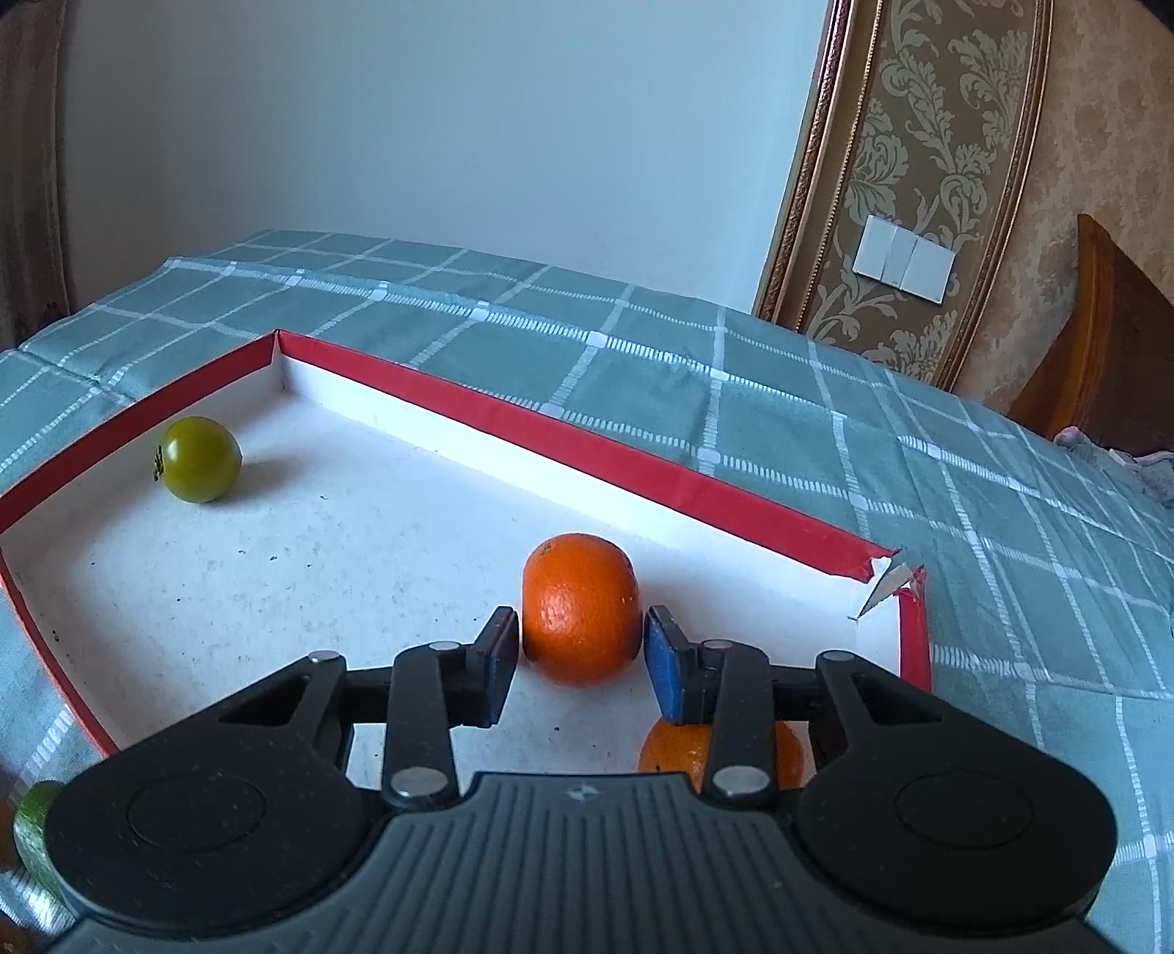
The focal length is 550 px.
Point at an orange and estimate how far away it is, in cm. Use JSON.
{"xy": [580, 594], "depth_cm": 12.9}
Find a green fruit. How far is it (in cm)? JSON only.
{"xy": [197, 459], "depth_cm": 17.5}
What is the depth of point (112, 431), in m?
0.171
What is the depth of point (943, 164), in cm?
55.6
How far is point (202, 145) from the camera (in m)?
0.573
